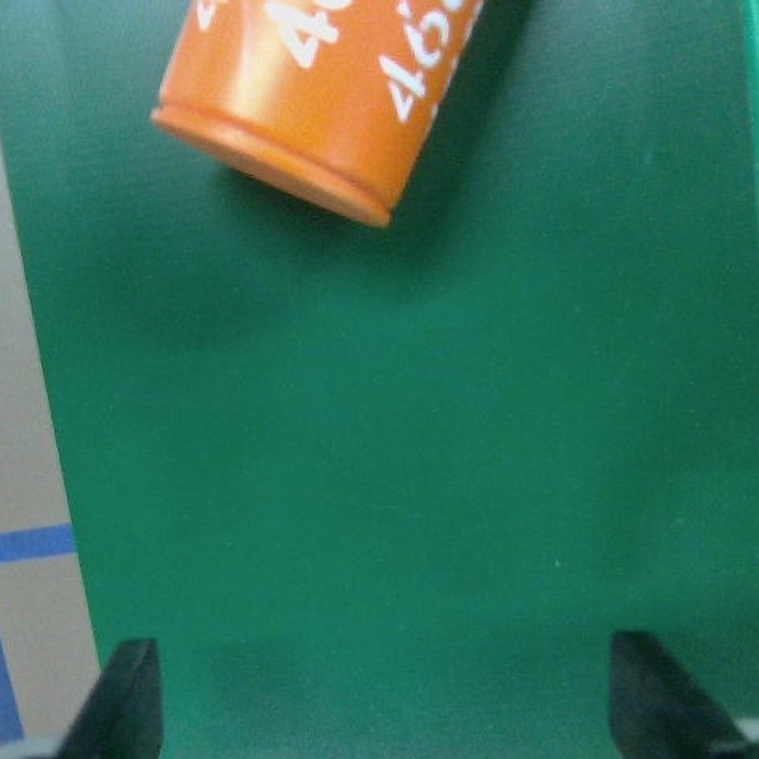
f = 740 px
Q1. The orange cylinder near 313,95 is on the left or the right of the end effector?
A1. left

